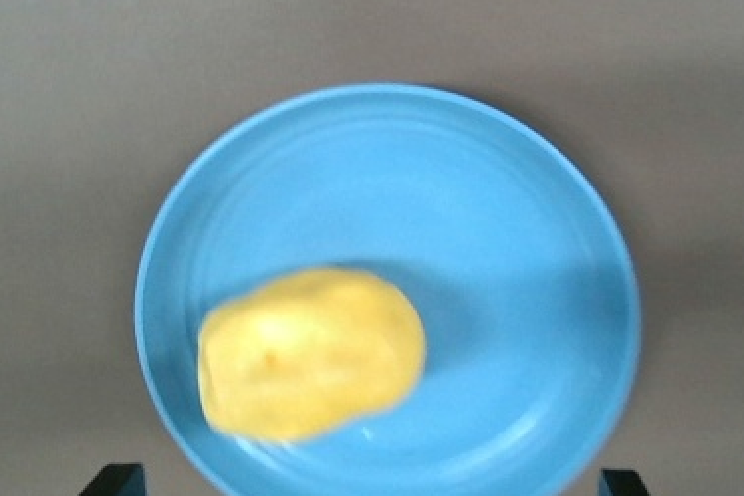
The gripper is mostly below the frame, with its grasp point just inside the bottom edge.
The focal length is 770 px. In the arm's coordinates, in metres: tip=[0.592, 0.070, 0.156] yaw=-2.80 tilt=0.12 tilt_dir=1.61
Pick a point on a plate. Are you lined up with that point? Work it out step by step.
Plate: pixel (417, 185)
Where the gripper would land: (413, 262)
Error right in the image ≈ 0.002 m
Error up in the image ≈ 0.032 m
Image right, in the arm's axes = (cos(yaw), sin(yaw)) = (cos(-2.80), sin(-2.80)) = (-0.942, -0.335)
Image up, in the arm's axes = (-sin(yaw), cos(yaw)) = (0.335, -0.942)
Move = error right × image right + error up × image up = 0.002 × (-0.942, -0.335) + 0.032 × (0.335, -0.942) = (0.009, -0.031) m
Goal = tip + move = (0.592, 0.070) + (0.009, -0.031) = (0.601, 0.039) m
Distance to move = √(0.009² + (-0.031)²) = 0.032 m
Lined up (within 0.02 m)? 0.032 ≥ 0.02, so no
